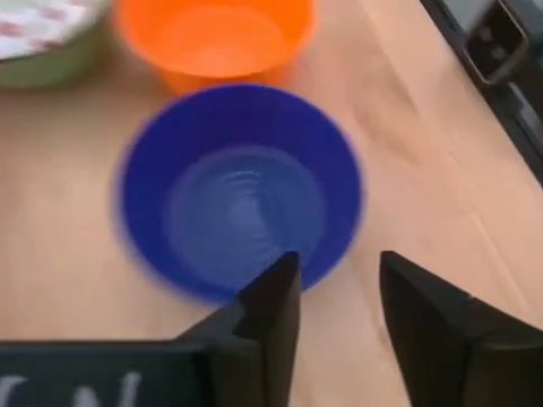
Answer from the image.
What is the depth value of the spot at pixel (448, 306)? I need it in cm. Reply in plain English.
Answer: Looking through the camera, the spot at pixel (448, 306) is about 6.5 centimeters away.
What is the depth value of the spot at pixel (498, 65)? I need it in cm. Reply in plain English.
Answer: Looking through the camera, the spot at pixel (498, 65) is about 23.5 centimeters away.
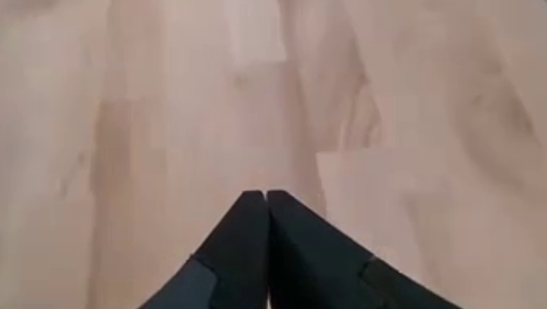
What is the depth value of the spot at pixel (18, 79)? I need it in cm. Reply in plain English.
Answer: Looking through the camera, the spot at pixel (18, 79) is about 37.5 centimeters away.
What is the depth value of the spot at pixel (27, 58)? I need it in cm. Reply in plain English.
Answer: Looking through the camera, the spot at pixel (27, 58) is about 38.7 centimeters away.
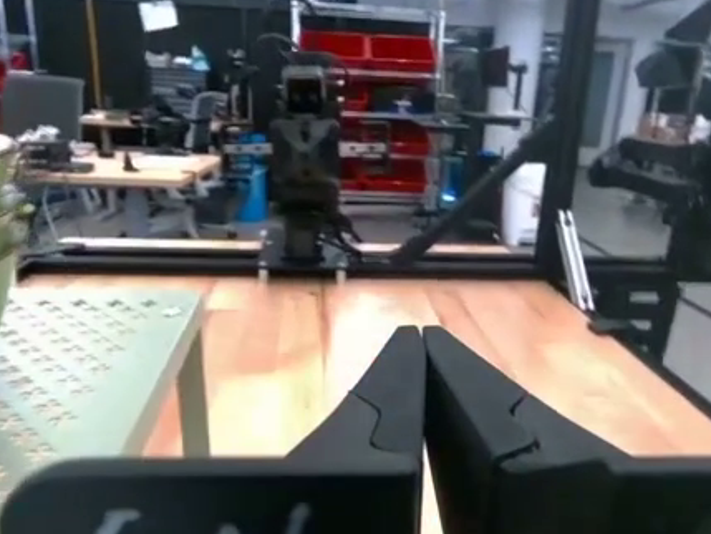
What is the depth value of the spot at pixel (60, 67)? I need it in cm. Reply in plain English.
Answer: Looking through the camera, the spot at pixel (60, 67) is about 417.2 centimeters away.
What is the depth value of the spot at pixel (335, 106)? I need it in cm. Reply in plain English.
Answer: Looking through the camera, the spot at pixel (335, 106) is about 61.5 centimeters away.
